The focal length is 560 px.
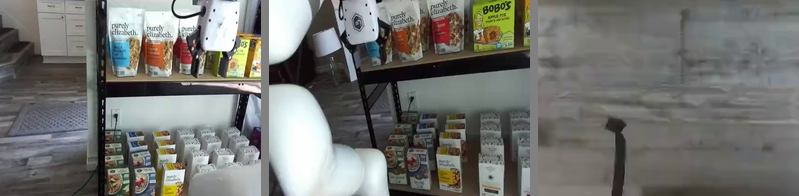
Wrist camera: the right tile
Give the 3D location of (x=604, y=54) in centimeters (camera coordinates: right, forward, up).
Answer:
(-11.3, 102.4, 7.6)

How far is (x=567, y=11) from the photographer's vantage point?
1041mm

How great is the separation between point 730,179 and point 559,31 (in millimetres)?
403

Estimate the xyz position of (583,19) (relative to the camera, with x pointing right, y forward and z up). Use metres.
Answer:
(-0.148, 1.036, 0.136)

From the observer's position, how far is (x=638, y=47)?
1.019 m

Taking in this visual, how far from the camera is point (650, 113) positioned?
1.003 meters

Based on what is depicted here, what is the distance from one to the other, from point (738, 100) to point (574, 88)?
29.2cm

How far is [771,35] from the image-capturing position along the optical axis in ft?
3.272

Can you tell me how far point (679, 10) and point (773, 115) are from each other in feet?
0.818

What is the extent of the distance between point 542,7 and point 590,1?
0.087 m

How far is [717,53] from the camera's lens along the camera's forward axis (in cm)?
100.3

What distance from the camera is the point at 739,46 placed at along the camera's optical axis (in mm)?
1000

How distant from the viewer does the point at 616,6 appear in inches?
40.68

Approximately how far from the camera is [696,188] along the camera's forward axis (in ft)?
3.215

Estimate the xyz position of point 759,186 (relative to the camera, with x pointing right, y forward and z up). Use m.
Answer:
(0.159, 0.968, -0.155)

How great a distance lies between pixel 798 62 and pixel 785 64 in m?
0.023

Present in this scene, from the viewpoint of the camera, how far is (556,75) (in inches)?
40.51

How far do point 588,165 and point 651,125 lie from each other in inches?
5.20
